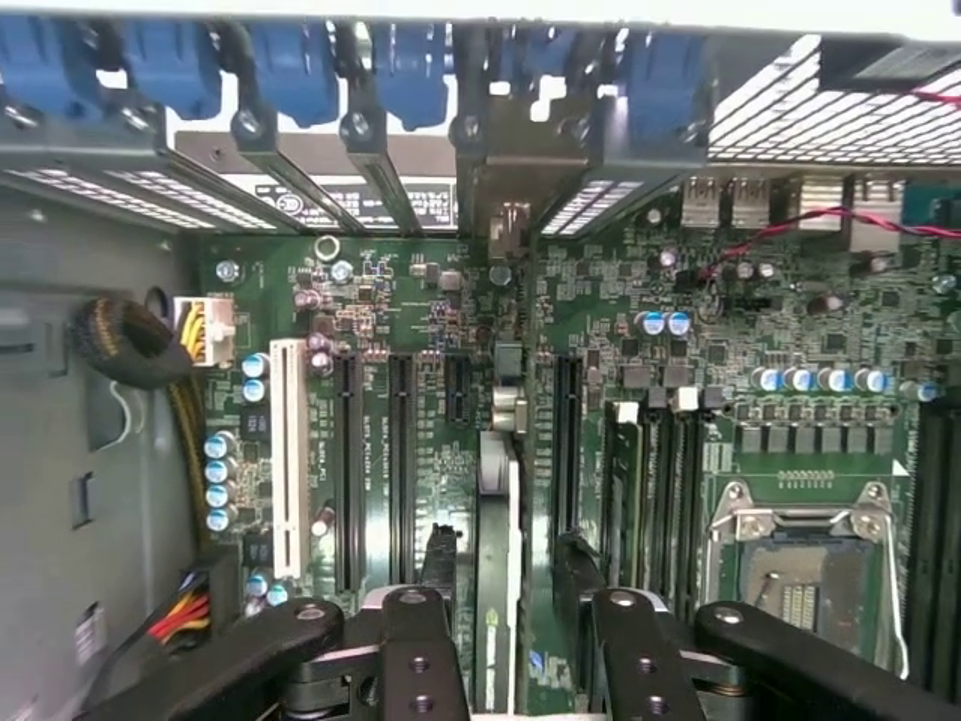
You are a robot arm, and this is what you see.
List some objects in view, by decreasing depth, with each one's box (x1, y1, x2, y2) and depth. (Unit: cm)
green computer motherboard: [201, 197, 961, 713], 22.1 cm
white power connector: [174, 296, 236, 367], 19.5 cm
black cable bundle: [71, 297, 204, 542], 15.7 cm
blue plastic clip: [499, 27, 577, 96], 10.1 cm
blue plastic clip: [620, 32, 704, 143], 9.6 cm
blue plastic clip: [372, 24, 447, 131], 9.4 cm
blue plastic clip: [0, 15, 105, 122], 9.4 cm
blue plastic clip: [125, 20, 221, 120], 9.4 cm
blue plastic clip: [249, 23, 339, 128], 9.3 cm

